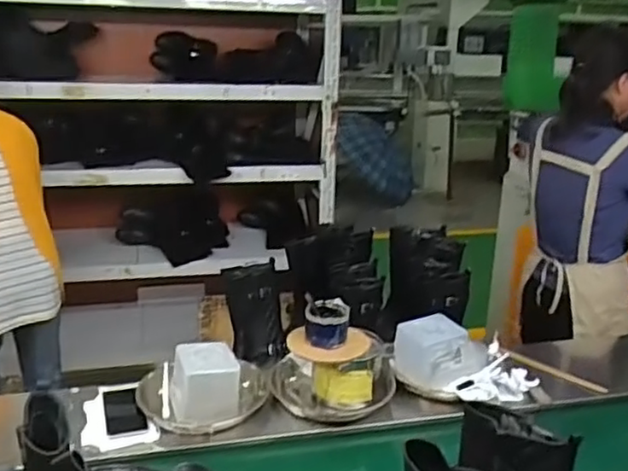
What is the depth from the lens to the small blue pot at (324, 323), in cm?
129.2
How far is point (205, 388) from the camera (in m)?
1.167
